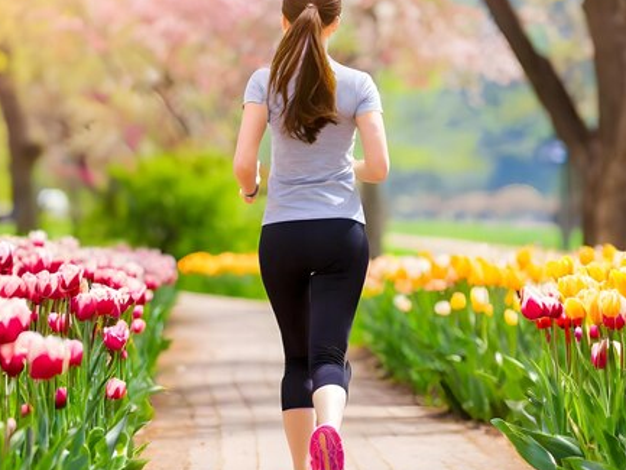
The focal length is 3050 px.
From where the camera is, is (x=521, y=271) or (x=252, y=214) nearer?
(x=521, y=271)

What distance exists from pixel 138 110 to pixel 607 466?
66.2m

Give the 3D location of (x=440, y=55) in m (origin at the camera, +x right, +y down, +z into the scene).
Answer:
(2.30, -3.24, 55.01)

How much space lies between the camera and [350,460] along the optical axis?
14222 mm

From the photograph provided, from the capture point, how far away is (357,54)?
162ft

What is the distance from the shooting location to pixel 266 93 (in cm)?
1051

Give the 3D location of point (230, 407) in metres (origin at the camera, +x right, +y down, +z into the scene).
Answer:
(-0.51, 1.06, 18.76)

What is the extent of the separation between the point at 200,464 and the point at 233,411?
442 cm

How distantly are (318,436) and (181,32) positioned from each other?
44.9 metres

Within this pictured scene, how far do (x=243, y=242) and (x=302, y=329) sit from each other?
3831 cm

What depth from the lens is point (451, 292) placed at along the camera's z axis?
19.6 m

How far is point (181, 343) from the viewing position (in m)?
28.0

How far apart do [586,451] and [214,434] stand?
6633 mm

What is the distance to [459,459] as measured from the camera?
47.0 ft

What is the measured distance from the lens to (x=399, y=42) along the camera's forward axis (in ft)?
173

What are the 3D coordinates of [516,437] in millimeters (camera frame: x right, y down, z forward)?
(680, 675, 10160)

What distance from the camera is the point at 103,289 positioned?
10.5m

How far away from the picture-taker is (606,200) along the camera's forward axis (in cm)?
2635

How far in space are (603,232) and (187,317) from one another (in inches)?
345

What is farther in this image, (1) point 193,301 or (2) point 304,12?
(1) point 193,301

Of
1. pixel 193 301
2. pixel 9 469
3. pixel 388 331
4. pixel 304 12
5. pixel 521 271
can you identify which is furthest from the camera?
pixel 193 301

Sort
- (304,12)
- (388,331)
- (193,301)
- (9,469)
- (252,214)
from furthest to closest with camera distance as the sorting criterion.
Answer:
1. (252,214)
2. (193,301)
3. (388,331)
4. (304,12)
5. (9,469)

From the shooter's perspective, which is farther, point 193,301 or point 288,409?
point 193,301
